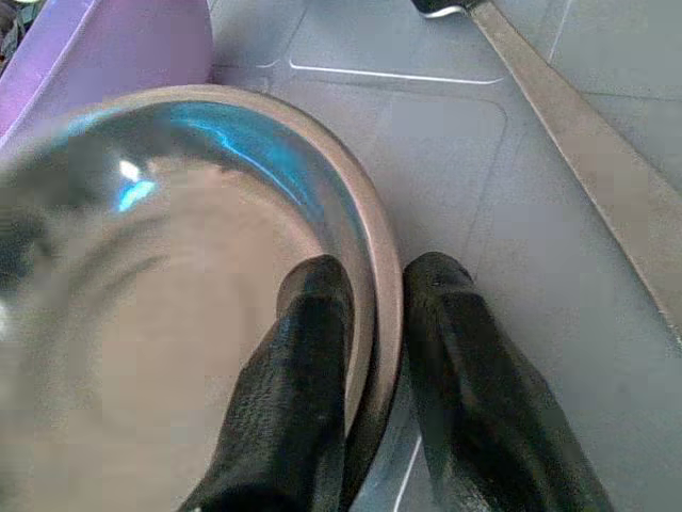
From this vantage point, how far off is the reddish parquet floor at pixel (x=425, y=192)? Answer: No reddish parquet floor visible.
Find the plate and give the pixel. Answer: (x=160, y=321)
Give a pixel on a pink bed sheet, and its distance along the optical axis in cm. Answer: Pink bed sheet not visible.
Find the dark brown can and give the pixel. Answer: Can't see any dark brown can.
